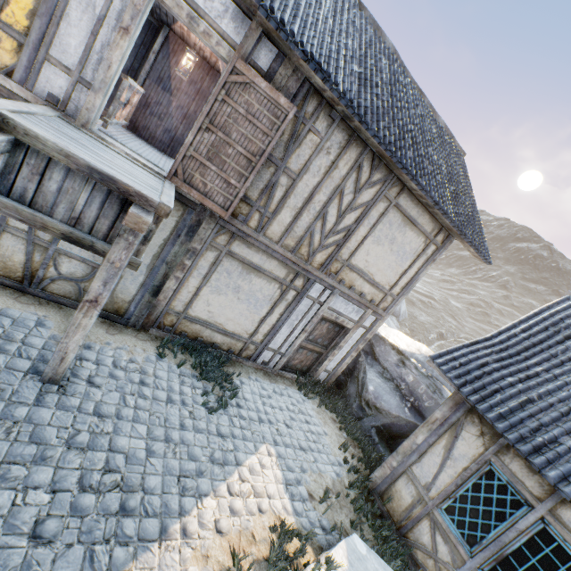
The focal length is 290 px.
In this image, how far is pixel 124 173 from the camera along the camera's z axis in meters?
3.60

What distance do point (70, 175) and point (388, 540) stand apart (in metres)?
7.49

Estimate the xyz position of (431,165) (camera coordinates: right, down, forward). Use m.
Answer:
(3.45, -2.84, 6.75)

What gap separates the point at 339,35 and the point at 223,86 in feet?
8.70

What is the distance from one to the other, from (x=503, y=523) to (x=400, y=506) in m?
1.77

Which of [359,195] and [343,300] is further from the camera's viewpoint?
[343,300]

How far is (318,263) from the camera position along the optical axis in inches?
267

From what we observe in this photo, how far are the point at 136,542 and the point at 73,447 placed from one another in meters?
1.35

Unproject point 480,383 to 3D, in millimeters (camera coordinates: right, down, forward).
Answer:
(3585, 1796, 5250)

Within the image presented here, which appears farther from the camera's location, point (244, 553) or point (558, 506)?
point (558, 506)

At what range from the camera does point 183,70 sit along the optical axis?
21.4 ft

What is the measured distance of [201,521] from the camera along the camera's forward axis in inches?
147

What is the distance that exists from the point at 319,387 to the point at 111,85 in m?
8.22

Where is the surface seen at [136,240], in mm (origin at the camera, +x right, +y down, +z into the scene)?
(-1824, -553, 3506)

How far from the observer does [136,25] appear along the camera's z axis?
3.96m

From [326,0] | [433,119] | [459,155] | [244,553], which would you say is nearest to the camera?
[244,553]

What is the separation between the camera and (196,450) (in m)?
4.55

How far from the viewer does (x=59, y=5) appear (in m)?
3.68

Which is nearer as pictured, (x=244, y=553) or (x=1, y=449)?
(x=1, y=449)

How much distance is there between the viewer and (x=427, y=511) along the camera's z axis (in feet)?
17.2

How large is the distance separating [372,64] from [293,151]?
2949mm

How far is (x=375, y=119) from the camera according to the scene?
5.19 metres

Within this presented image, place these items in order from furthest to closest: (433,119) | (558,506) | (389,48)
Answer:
(433,119) > (389,48) > (558,506)
